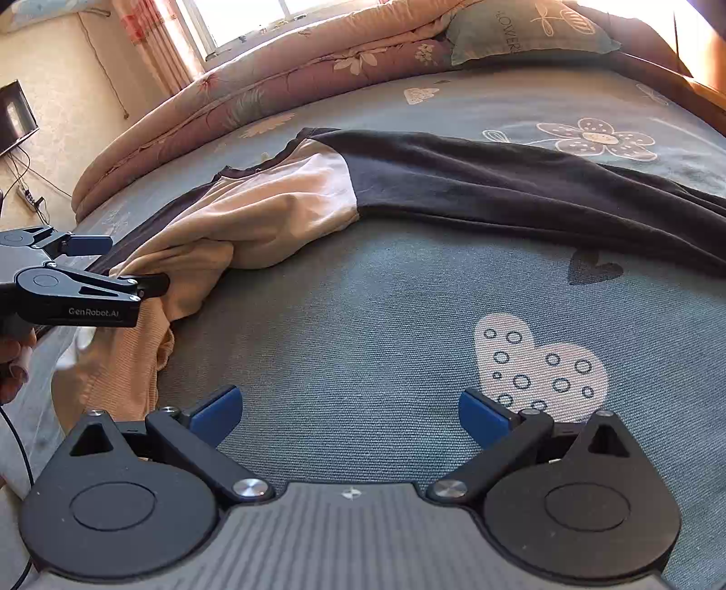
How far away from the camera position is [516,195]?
21.7cm

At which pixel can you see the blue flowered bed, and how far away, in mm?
(363, 327), 210 mm

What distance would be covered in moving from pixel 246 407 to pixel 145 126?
3.960 feet

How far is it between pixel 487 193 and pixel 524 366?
0.450 feet

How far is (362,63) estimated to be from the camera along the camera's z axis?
2.327ft

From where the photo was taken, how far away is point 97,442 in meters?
0.07

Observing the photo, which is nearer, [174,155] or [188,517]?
[188,517]

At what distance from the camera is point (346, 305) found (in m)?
0.23

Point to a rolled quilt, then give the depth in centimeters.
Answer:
[272, 81], 77.7 centimeters

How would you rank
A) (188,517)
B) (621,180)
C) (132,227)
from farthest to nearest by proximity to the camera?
(132,227), (621,180), (188,517)

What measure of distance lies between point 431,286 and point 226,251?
0.17 metres

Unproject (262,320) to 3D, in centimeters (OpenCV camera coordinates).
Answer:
(-6.5, 0.6, 24.1)

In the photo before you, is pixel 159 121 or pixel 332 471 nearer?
pixel 332 471

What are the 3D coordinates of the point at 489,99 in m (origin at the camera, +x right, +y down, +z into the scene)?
(0.222, -0.343, 0.435)

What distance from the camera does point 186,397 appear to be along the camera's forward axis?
212 millimetres

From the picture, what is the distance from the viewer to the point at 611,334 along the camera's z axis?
5.70 inches

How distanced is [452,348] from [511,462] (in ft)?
0.39

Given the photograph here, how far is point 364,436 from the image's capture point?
0.16 m

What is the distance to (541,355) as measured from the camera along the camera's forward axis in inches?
6.16

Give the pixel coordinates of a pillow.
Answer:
(521,32)
